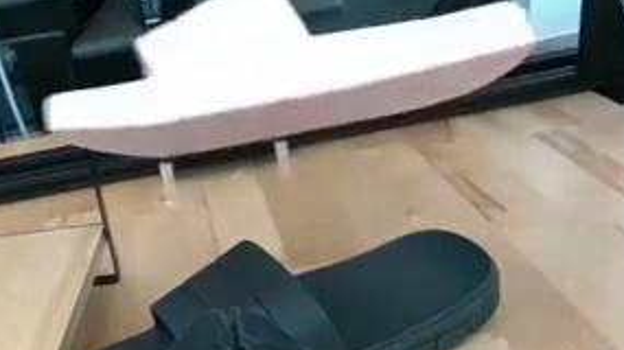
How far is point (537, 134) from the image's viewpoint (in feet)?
2.141

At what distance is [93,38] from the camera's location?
35.30 inches

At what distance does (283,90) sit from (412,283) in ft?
0.481

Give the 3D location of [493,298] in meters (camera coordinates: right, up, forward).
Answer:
(0.096, -0.068, 0.412)

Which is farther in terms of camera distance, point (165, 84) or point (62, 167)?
point (62, 167)

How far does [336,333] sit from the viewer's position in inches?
13.59

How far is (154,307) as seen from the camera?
374mm

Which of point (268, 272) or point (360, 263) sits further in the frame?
point (360, 263)

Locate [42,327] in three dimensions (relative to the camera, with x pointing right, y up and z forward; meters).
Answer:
(-0.148, -0.084, 0.367)

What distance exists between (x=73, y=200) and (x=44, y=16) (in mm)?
387

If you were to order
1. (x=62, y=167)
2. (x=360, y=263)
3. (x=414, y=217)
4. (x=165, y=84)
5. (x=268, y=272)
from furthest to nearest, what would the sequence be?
(x=62, y=167)
(x=414, y=217)
(x=360, y=263)
(x=268, y=272)
(x=165, y=84)

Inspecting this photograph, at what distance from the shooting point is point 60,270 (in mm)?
423

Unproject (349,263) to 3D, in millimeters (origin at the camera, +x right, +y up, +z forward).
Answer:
(20, -53, 430)

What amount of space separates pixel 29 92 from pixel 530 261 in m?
0.710

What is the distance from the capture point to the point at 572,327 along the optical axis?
1.366 ft

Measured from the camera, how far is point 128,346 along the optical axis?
378 millimetres

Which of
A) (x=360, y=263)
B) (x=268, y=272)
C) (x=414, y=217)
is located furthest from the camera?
(x=414, y=217)

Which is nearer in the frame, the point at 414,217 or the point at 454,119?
the point at 414,217

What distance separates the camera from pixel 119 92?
0.313 metres

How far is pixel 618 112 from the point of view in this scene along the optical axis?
2.223 ft

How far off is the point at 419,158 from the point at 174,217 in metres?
0.215

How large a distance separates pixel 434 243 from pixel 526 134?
252 millimetres

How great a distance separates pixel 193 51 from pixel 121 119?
47mm
